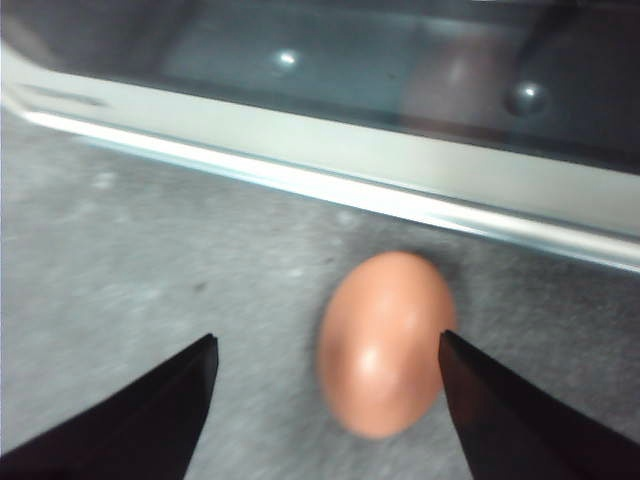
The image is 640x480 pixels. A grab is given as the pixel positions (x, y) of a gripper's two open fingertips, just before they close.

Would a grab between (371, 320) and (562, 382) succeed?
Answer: No

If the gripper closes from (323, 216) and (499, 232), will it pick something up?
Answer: No

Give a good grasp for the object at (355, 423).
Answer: [[302, 320], [479, 370]]

